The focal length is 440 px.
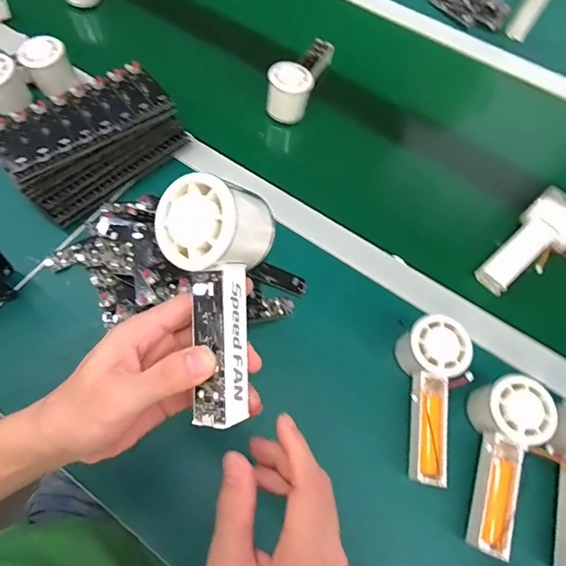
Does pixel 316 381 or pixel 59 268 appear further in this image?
pixel 316 381

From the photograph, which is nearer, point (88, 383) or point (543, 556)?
point (88, 383)

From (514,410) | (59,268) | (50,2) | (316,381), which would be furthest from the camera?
(50,2)

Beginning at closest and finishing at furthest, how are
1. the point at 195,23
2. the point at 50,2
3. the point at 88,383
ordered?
the point at 88,383 → the point at 195,23 → the point at 50,2

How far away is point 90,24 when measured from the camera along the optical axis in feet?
2.331

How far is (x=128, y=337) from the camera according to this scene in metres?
0.273

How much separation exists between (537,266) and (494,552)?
0.297 m

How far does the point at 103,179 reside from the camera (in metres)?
0.504

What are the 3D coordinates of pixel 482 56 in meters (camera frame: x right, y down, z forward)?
(0.346, -0.395, 0.767)

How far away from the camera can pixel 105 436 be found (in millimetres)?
254

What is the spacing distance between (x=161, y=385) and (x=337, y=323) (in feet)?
1.063

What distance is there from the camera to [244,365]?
0.278 meters

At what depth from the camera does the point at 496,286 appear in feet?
1.730

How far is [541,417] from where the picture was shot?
0.410 metres

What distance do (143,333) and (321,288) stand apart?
1.014 ft

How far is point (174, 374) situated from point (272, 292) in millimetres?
248

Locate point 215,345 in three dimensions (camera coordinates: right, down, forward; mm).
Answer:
(-41, 38, 264)

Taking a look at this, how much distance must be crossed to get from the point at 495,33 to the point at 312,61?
0.353 m

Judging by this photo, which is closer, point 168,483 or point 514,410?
point 514,410

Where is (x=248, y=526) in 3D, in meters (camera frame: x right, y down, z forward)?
(-0.020, 0.139, 0.254)

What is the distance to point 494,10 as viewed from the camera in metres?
0.772

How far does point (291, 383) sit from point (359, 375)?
85mm

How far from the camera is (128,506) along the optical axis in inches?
19.31
